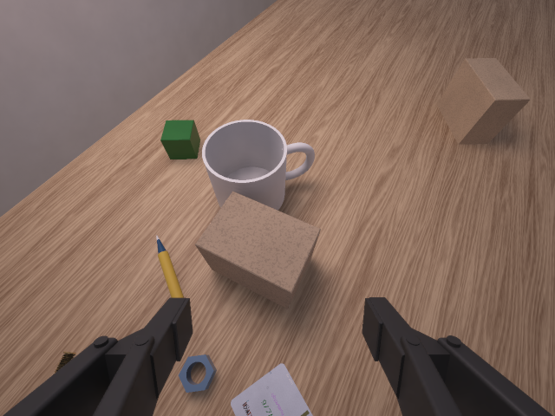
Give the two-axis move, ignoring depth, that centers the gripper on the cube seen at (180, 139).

Left: 122mm, up: 87mm.

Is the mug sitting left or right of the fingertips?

Left.

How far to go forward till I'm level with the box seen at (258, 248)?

89mm.

